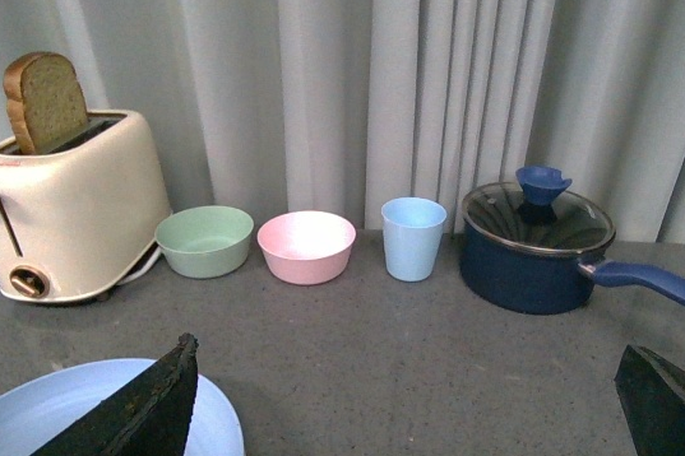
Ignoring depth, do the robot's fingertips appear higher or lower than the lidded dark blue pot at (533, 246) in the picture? lower
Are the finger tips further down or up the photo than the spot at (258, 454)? up
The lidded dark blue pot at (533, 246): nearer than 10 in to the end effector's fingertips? no
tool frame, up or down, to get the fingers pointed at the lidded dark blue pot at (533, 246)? down
